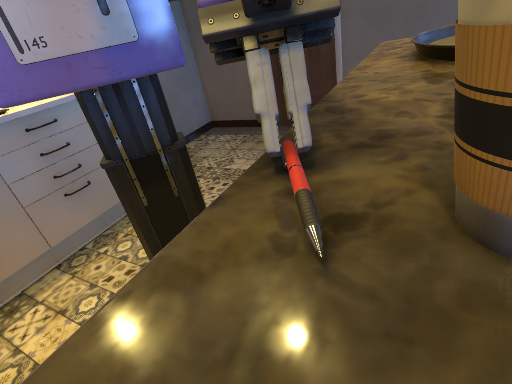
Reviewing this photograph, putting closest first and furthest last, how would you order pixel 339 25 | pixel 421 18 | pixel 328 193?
pixel 328 193, pixel 421 18, pixel 339 25

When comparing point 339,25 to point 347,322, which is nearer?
point 347,322

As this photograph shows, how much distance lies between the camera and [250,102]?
3395 mm

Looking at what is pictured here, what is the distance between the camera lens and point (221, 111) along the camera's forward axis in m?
3.66

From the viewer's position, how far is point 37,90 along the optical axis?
1.672 ft

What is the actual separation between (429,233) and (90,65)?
0.58 metres

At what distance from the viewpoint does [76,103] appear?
1.80 metres

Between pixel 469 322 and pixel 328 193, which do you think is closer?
pixel 469 322

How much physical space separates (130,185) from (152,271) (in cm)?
72.7

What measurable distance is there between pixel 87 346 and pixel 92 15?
1.785 ft

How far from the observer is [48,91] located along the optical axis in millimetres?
515

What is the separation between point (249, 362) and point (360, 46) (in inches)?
116.44

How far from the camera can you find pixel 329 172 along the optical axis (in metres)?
0.21

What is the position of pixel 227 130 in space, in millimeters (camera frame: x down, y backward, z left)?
(-756, -3618, 350)

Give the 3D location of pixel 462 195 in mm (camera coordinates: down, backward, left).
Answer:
(2, -134, -94)

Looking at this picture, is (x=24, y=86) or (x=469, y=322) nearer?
(x=469, y=322)

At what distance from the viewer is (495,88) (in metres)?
0.10

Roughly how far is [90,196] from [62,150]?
335mm

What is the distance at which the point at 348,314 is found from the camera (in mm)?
115

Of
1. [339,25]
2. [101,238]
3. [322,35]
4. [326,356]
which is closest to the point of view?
[326,356]

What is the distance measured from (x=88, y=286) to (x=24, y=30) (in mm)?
1508

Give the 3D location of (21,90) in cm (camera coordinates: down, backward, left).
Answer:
(-17.4, -50.3, 40.1)

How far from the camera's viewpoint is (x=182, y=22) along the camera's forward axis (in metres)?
3.23
